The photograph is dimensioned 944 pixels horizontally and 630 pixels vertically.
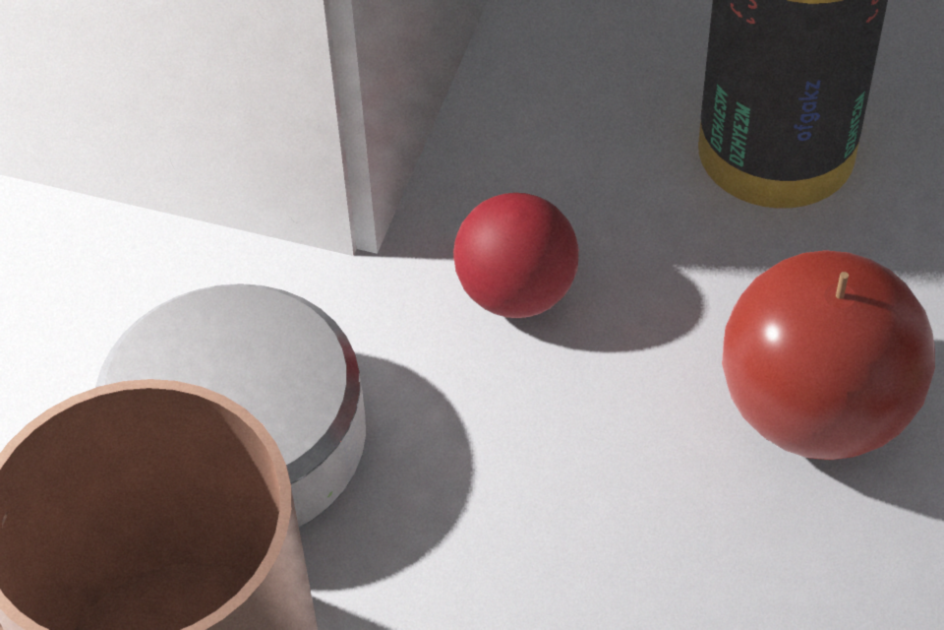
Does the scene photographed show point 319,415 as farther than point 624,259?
No

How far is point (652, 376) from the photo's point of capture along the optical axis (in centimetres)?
64.6

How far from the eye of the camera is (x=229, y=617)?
48.4 cm

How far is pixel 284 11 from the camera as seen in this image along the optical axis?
59.2cm

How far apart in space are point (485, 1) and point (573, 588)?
0.263m

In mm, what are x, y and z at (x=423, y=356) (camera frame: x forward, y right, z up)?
(654, -17, -14)

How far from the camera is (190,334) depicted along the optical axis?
0.618 metres

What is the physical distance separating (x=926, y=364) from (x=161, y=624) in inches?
9.85

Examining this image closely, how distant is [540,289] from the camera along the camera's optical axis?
63.6 cm

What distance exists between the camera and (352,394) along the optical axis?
605 mm

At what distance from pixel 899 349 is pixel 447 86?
0.223 metres

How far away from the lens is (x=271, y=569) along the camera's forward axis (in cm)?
49.2

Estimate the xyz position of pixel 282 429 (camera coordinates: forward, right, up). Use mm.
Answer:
(595, -59, -36)

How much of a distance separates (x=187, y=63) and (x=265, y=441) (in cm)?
16.6

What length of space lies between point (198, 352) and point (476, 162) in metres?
0.146

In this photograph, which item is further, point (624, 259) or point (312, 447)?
point (624, 259)

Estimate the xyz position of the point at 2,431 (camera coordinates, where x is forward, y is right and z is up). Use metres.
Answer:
(0.639, -0.157, -0.039)

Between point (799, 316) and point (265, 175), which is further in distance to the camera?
point (265, 175)

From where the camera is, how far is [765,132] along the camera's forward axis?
26.01 inches

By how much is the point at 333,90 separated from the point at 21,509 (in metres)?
0.172

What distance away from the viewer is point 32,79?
658 millimetres
